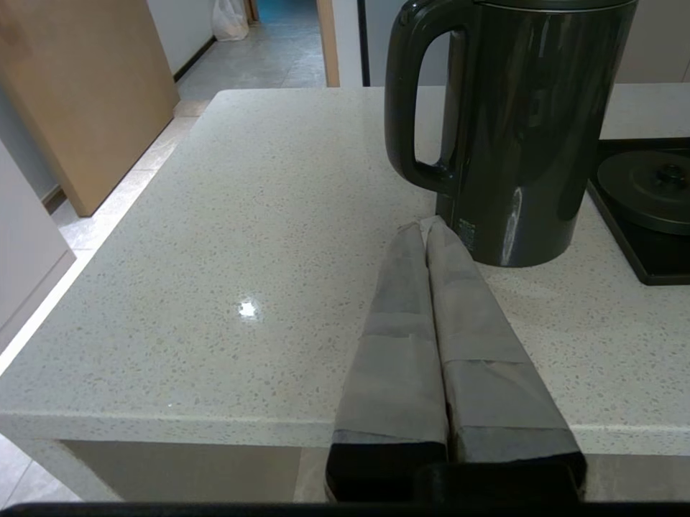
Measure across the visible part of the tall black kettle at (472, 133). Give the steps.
Real size ≈ 17.2 cm
Edges: (384, 133), (600, 133)
Size in the image = 600 - 384 = 216 px
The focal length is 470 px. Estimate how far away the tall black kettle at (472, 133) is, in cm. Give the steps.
Depth = focal length * real size / size in the image = 470 * 17.2 / 216 = 37.4 cm
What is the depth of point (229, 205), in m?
0.557
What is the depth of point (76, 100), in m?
2.142
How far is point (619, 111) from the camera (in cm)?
70.1
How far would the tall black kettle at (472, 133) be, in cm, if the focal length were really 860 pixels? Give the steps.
Depth = focal length * real size / size in the image = 860 * 17.2 / 216 = 68.5 cm
